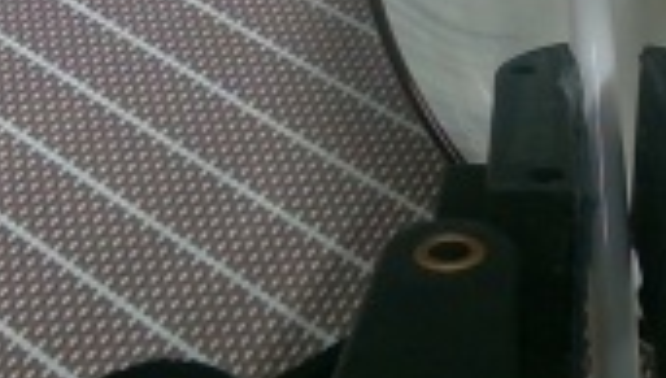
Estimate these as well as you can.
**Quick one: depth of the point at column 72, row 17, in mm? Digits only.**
175

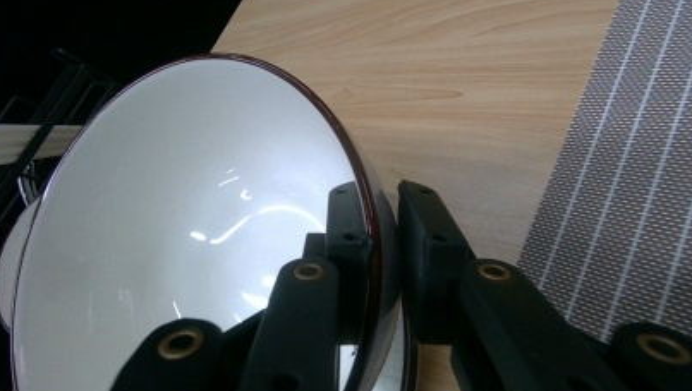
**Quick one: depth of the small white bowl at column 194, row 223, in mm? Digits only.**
196

